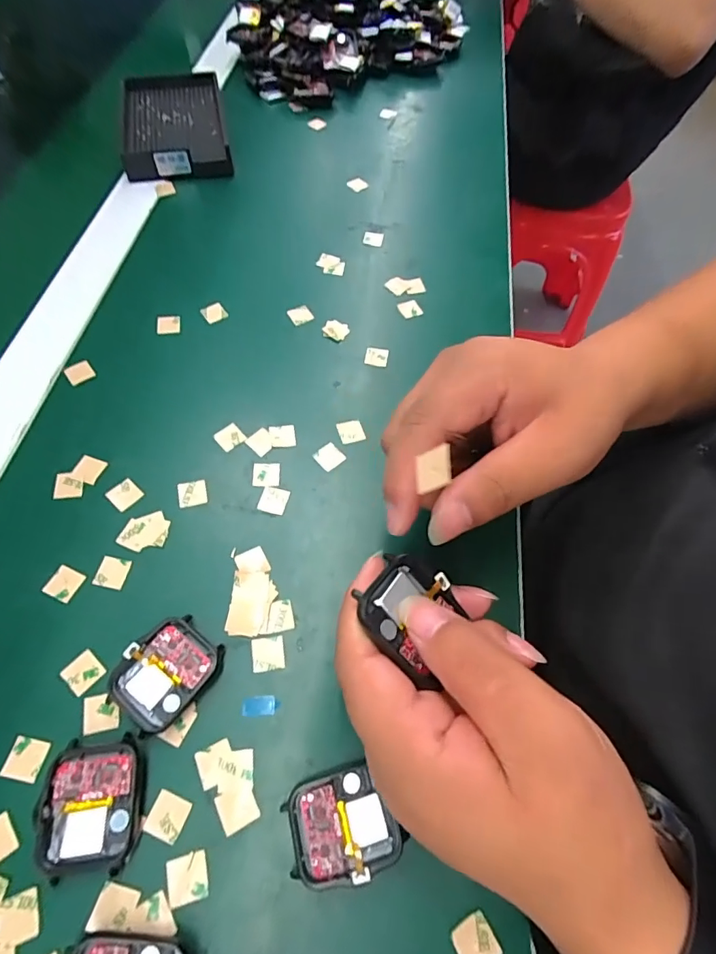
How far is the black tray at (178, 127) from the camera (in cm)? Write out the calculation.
Edges: (122, 127), (225, 127)
Physical span ≈ 9.5 cm
Span in the image = 225 − 122 = 103 px
Focal length ≈ 480 px
Distance from the camera = focal length × physical span ÷ span in the image = 480 × 9.5 ÷ 103 = 44.3 cm
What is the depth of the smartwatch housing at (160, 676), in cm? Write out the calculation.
Edges: (224, 648), (140, 735)
Physical span ≈ 5.6 cm
Span in the image = √((224 − 140)² + (735 − 648)²) = 121 px
Distance from the camera = focal length × physical span ÷ span in the image = 480 × 5.6 ÷ 121 = 22.2 cm
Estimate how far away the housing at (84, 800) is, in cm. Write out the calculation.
Edges: (112, 743), (112, 877)
Physical span ≈ 5.6 cm
Span in the image = 877 − 743 = 134 px
Distance from the camera = focal length × physical span ÷ span in the image = 480 × 5.6 ÷ 134 = 20.1 cm
